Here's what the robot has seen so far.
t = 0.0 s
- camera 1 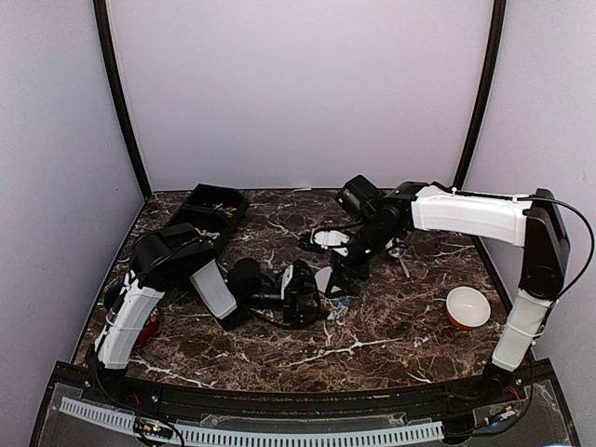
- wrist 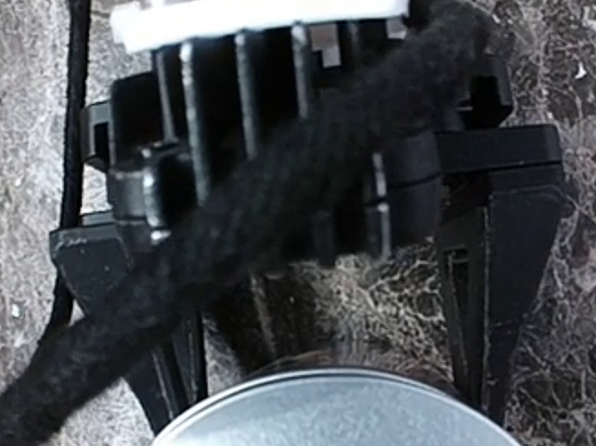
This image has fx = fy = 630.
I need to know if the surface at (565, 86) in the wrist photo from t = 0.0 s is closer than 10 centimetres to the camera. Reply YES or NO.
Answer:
NO
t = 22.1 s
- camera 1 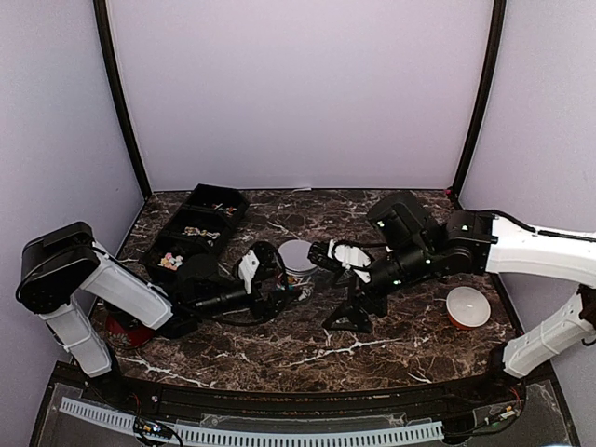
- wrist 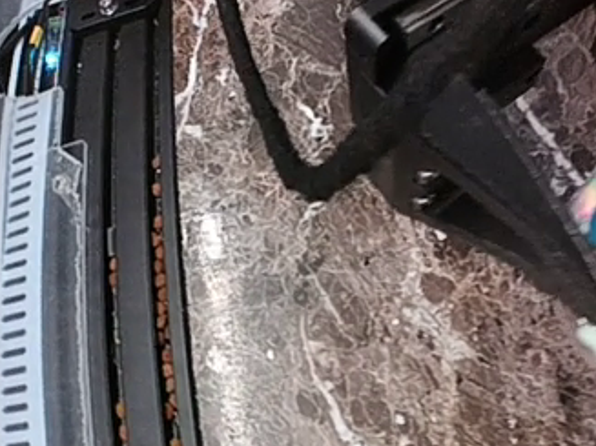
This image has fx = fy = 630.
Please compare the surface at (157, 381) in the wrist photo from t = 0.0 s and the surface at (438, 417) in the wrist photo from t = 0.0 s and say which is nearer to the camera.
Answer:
the surface at (438, 417) in the wrist photo from t = 0.0 s
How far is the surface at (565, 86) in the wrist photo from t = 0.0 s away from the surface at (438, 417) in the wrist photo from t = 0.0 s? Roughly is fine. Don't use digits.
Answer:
fifteen centimetres
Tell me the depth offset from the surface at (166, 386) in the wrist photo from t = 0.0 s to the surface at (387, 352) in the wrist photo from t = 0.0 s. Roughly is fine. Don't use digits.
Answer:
five centimetres
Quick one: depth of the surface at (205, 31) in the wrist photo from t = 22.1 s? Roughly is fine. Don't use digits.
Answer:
forty centimetres
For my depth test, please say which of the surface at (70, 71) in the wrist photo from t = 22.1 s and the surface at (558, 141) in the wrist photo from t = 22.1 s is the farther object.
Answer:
the surface at (70, 71) in the wrist photo from t = 22.1 s
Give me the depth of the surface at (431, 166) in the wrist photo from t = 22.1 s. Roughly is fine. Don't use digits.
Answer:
fifteen centimetres
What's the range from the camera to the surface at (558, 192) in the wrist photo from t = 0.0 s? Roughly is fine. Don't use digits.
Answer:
thirteen centimetres
